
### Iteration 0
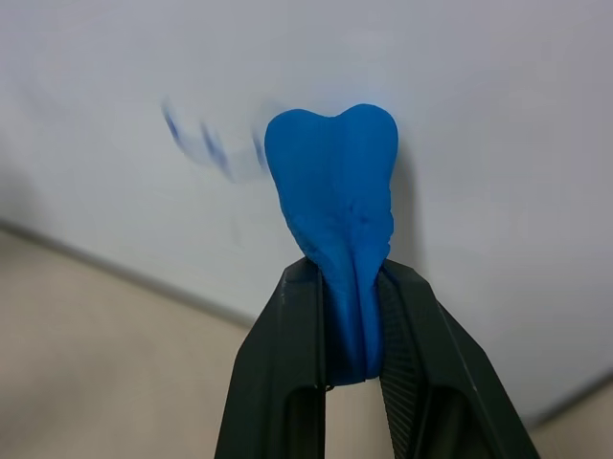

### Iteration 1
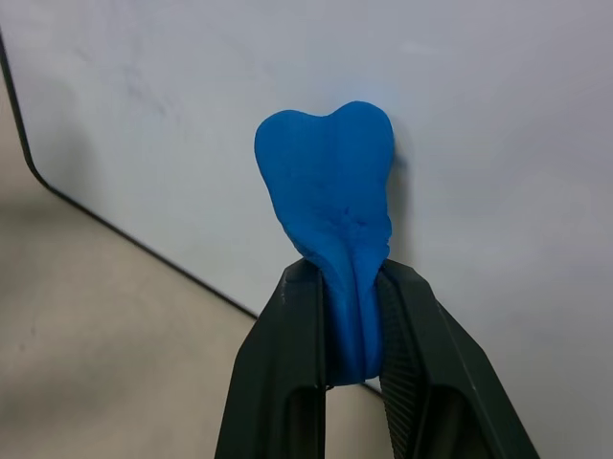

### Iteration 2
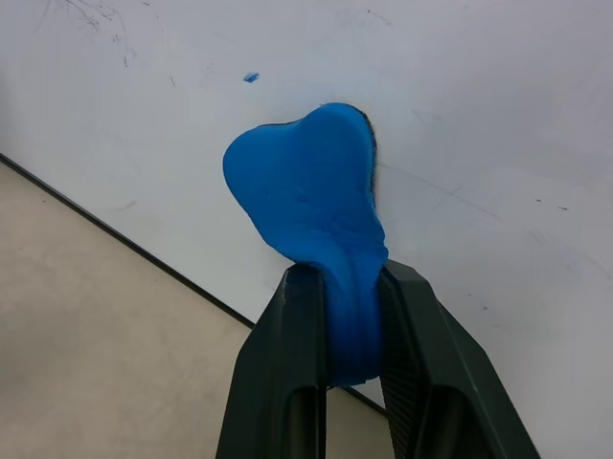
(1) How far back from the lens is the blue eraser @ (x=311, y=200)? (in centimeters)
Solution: 8.8 centimetres
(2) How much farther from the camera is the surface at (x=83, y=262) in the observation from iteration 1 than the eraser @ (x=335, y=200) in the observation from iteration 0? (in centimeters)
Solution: 8.8 centimetres
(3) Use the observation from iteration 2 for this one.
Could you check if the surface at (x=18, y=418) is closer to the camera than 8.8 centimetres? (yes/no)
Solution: no
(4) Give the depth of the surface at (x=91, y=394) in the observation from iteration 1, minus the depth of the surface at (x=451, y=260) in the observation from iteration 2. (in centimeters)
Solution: 4.0 centimetres
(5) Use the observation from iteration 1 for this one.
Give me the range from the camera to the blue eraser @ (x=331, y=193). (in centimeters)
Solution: 9.2 centimetres
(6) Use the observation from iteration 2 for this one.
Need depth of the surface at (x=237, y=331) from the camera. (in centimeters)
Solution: 16.6 centimetres
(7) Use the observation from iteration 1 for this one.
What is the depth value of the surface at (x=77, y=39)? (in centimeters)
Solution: 13.0 centimetres
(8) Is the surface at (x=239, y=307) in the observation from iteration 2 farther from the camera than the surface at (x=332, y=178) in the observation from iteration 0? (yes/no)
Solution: yes
